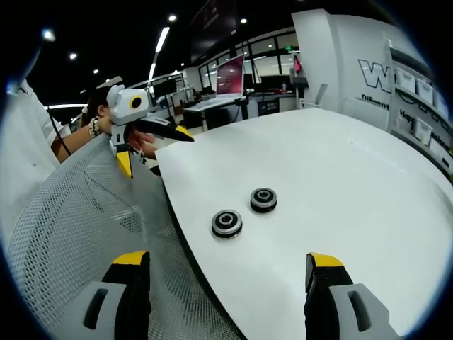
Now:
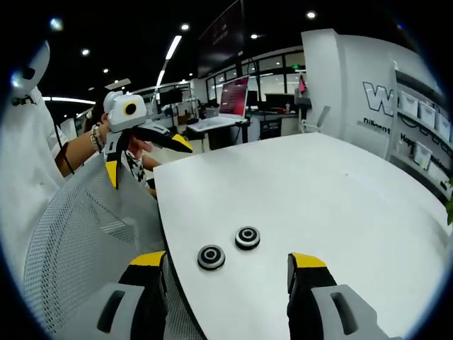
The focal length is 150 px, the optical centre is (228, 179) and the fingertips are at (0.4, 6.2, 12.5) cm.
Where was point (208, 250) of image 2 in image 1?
[223, 215]
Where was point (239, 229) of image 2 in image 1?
[254, 191]
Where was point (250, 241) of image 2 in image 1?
[267, 202]
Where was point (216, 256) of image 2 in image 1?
[233, 221]
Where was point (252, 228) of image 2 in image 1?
[267, 189]
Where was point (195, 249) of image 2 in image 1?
[208, 216]
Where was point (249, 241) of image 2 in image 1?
[265, 202]
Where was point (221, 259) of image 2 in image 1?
[239, 224]
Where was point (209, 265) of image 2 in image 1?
[225, 231]
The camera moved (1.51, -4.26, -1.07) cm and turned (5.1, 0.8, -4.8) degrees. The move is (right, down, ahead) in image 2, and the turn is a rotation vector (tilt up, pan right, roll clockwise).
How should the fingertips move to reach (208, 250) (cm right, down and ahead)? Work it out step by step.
Same point in image 1: (223, 215)
Lens distortion: too large to triangulate
Depth by eye ≈ 21.7 cm
Right of the camera ≈ -3.2 cm
Down from the camera ≈ 11.2 cm
Offset = (right, down, depth) - fingertips = (-3.2, 11.2, 21.7) - (0.4, 6.2, 12.5) = (-3.6, 5.0, 9.2) cm
Between the fingers? no
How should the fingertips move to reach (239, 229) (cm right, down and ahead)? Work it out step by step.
Same point in image 1: (254, 191)
Lens distortion: too large to triangulate
Depth by eye ≈ 24.9 cm
Right of the camera ≈ 1.9 cm
Down from the camera ≈ 8.8 cm
Offset = (right, down, depth) - fingertips = (1.9, 8.8, 24.9) - (0.4, 6.2, 12.5) = (1.5, 2.6, 12.4) cm
Between the fingers? no
